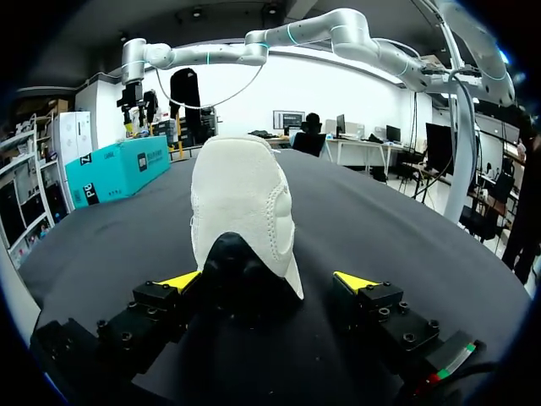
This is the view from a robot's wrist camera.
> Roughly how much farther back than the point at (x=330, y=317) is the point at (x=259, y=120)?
around 9.4 ft
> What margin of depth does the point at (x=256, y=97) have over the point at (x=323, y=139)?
around 1.8 ft
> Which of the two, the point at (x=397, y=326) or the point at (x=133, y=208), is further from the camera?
the point at (x=133, y=208)
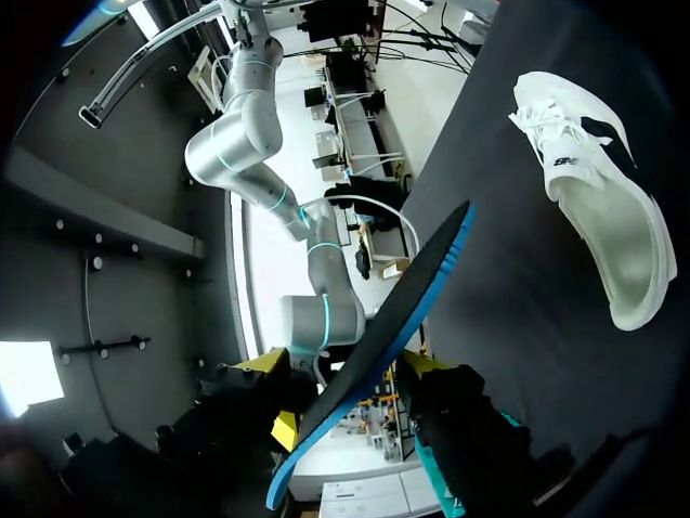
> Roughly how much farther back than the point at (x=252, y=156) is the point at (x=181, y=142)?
around 7.5 ft
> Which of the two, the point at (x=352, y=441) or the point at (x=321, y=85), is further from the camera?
the point at (x=321, y=85)
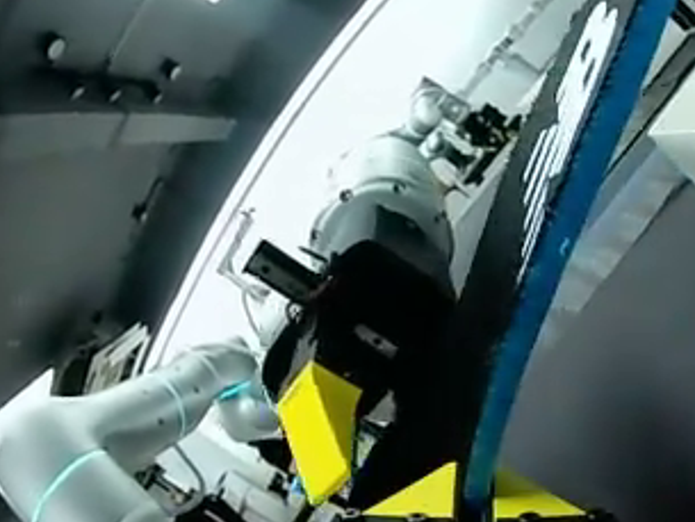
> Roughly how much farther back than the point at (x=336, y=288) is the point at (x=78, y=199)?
around 12.0 ft
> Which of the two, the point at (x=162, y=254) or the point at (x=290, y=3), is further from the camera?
the point at (x=162, y=254)
